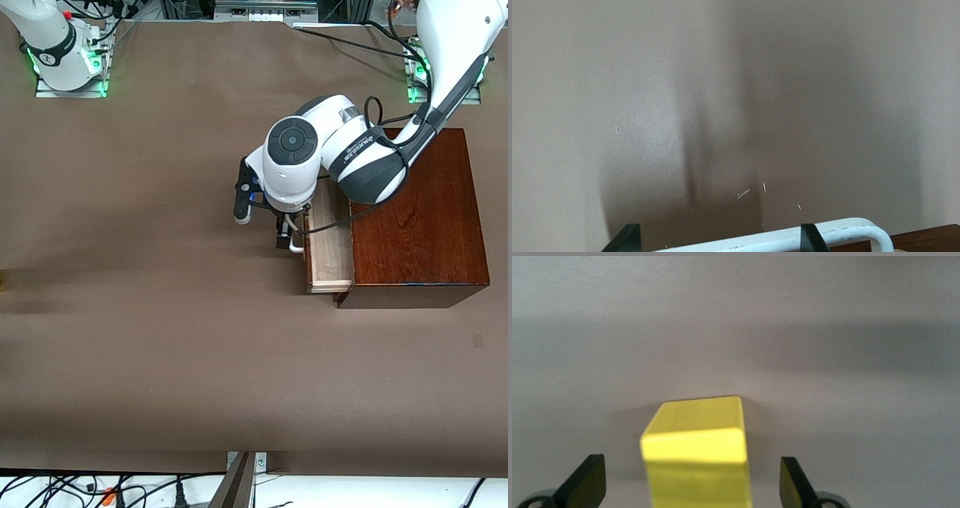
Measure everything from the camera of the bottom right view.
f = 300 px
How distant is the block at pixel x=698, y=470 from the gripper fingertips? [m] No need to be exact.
0.02
